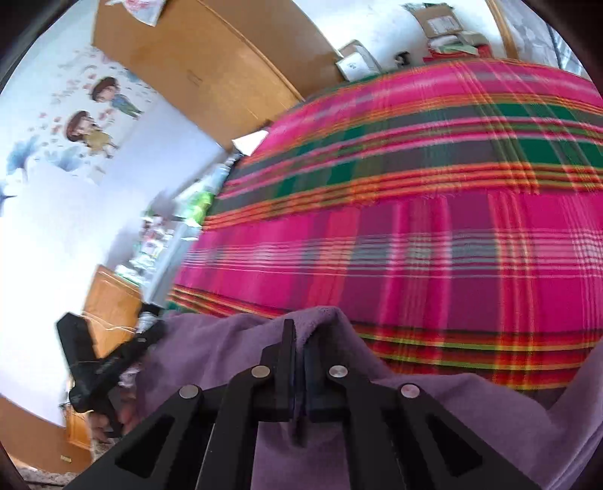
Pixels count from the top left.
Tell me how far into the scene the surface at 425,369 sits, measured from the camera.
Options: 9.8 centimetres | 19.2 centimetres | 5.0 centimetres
9.8 centimetres
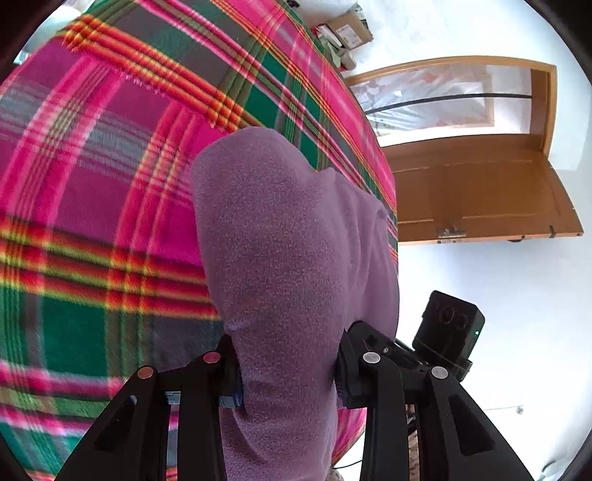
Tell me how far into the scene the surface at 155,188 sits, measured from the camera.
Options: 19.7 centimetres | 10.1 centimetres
10.1 centimetres
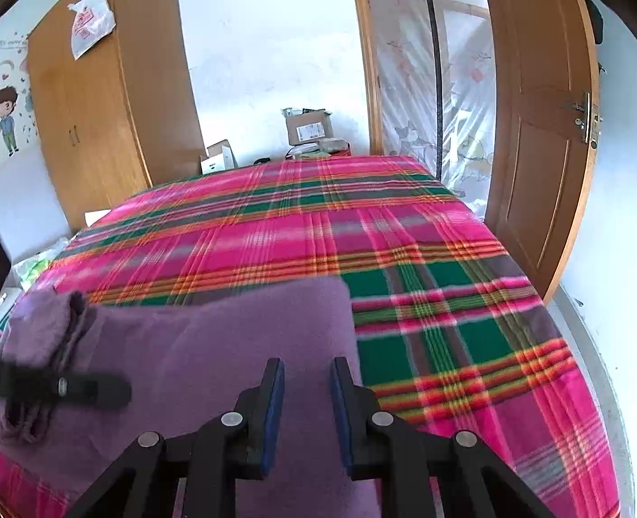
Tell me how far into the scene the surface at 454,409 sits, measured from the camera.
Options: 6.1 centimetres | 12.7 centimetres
12.7 centimetres
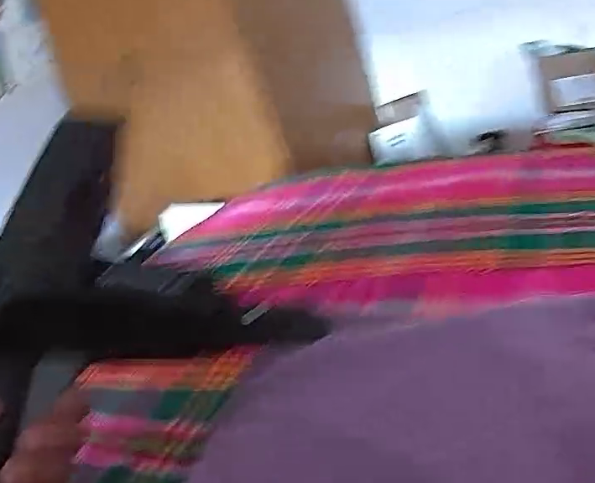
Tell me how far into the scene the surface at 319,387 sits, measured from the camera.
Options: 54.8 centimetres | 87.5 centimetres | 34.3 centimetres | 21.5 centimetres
21.5 centimetres
